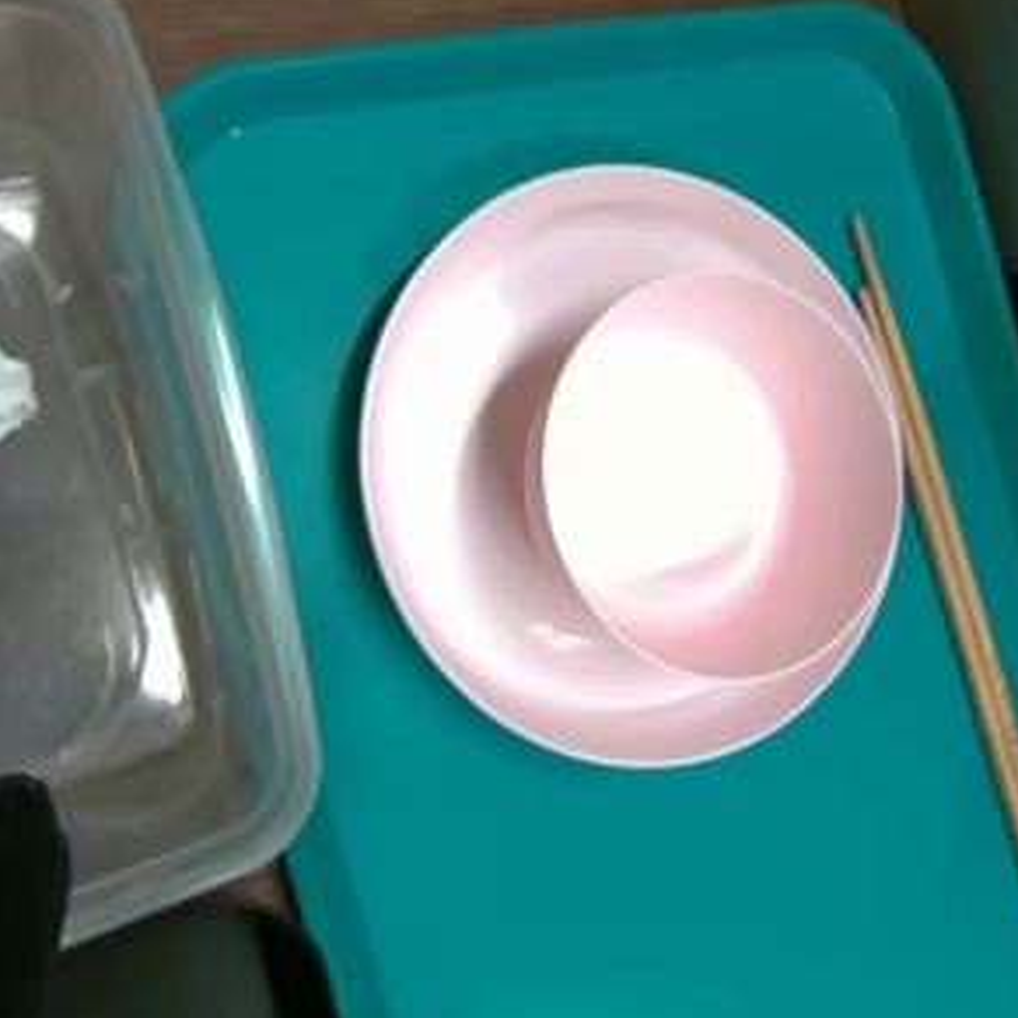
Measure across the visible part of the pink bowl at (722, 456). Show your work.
Physical span: about 12.3 cm
Edges: (720, 274), (720, 680)
Span in pixels = 680 - 274 = 406 px
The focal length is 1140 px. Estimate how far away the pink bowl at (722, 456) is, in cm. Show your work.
Distance = focal length * physical span / span in pixels = 1140 * 12.3 / 406 = 34.5 cm
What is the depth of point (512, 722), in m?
0.32
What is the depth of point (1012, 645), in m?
0.43
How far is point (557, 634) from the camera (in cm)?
34.5
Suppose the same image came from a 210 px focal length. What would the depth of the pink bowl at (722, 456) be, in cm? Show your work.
Distance = focal length * physical span / span in pixels = 210 * 12.3 / 406 = 6.4 cm
